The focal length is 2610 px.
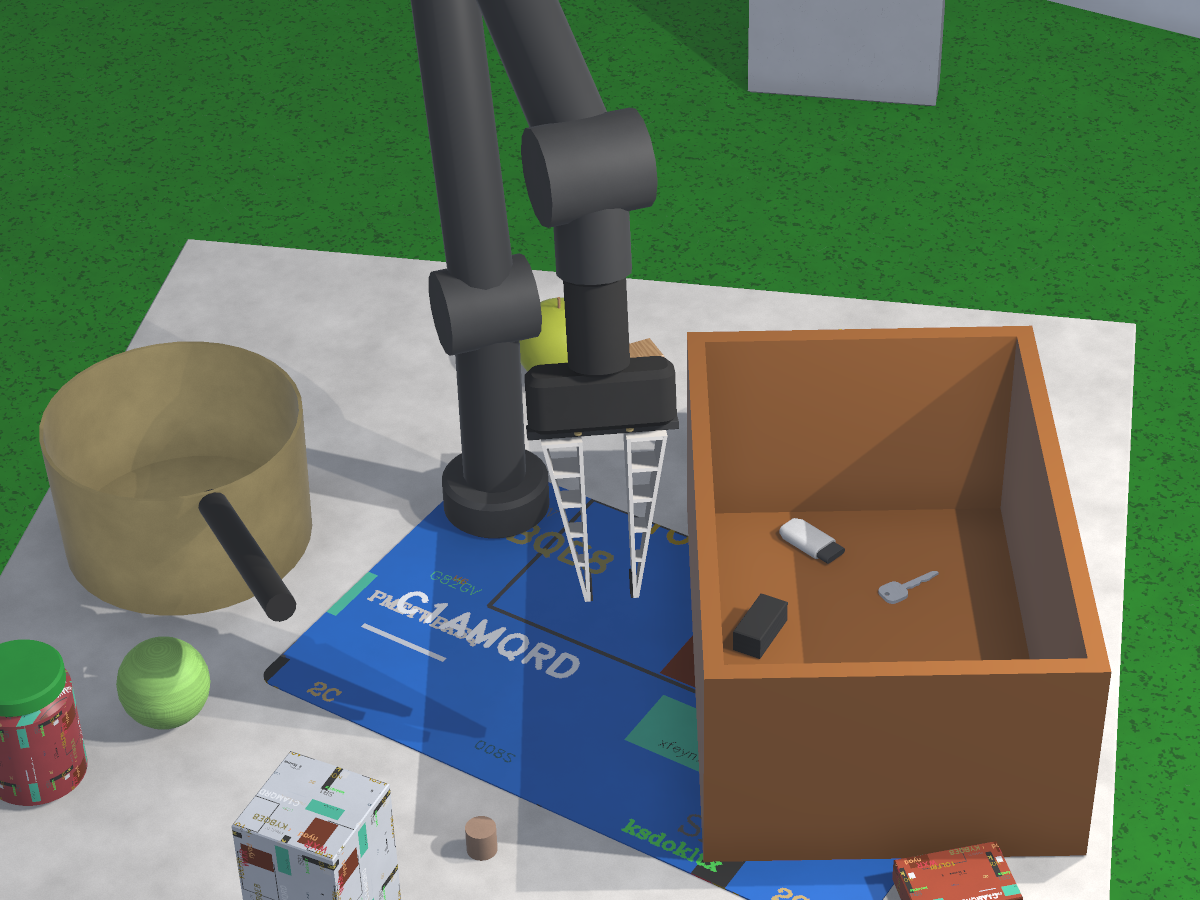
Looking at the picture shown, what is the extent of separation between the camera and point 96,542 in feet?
6.423

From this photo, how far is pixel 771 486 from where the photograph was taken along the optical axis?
204.3 cm

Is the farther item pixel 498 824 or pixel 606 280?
pixel 498 824

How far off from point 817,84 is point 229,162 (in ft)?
3.024

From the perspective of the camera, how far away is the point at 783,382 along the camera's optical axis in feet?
6.497

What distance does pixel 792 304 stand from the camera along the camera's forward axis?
229.0 centimetres

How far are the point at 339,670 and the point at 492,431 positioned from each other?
0.219 m

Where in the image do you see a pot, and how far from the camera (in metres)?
[179, 449], 2.126 metres

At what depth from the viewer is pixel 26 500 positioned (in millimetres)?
3356

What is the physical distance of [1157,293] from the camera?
366.5 centimetres

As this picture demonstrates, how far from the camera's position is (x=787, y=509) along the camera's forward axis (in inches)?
81.02

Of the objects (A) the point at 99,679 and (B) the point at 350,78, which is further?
(B) the point at 350,78

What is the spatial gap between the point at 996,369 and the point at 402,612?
48.6 centimetres

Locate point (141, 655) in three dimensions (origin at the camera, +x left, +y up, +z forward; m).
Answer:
(0.326, -0.146, 1.856)

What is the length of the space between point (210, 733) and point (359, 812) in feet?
1.219

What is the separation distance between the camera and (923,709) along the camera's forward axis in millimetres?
1686

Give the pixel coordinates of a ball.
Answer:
(163,682)

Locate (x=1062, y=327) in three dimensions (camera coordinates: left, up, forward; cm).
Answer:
(-40.0, 10.6, 225.4)

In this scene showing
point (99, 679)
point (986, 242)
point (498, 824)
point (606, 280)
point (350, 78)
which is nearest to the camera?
point (606, 280)
